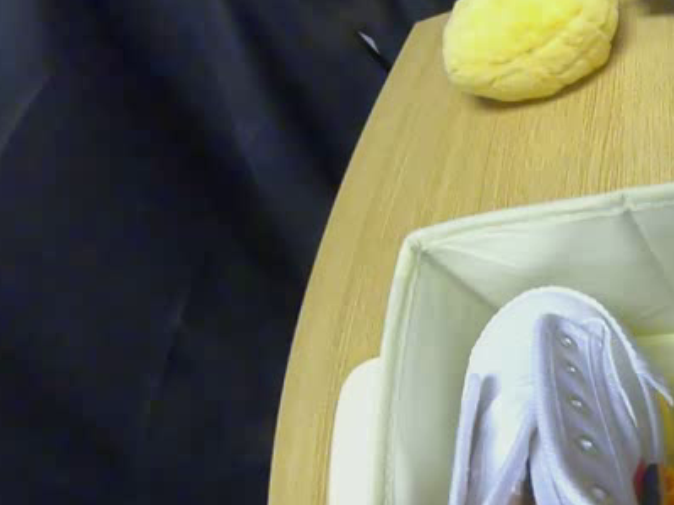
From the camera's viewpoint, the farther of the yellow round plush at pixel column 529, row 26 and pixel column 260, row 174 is pixel column 260, row 174.
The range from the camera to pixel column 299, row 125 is 0.96 metres.
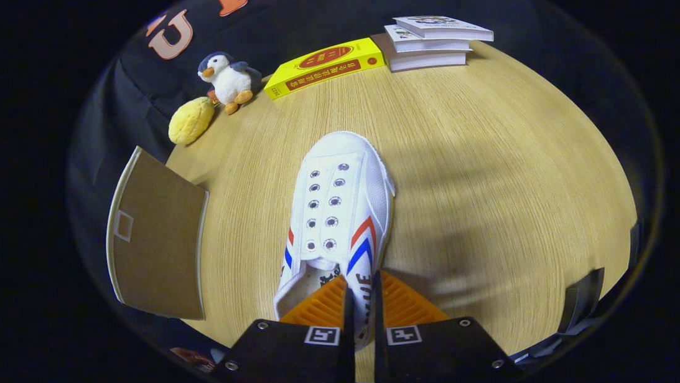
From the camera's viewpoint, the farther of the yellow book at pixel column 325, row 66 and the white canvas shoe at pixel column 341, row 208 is the yellow book.
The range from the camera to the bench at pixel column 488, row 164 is 0.17 metres.
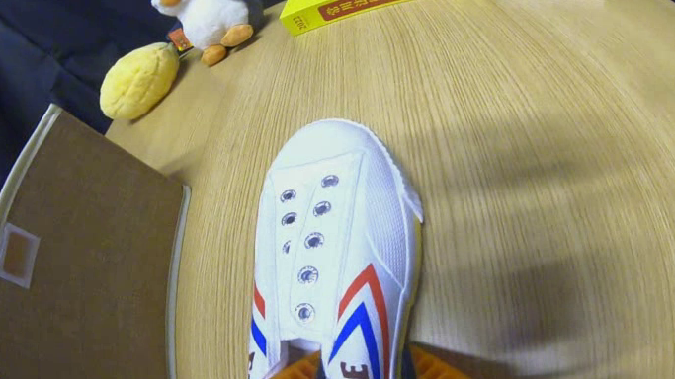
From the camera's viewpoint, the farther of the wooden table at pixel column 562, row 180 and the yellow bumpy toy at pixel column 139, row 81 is the yellow bumpy toy.
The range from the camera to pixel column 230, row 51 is 0.48 metres.
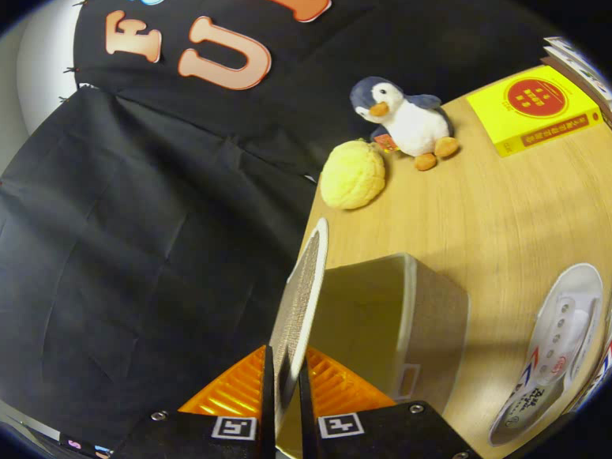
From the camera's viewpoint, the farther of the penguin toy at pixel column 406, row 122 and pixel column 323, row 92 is pixel column 323, row 92.
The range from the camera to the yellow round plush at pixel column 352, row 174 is 0.51 metres.
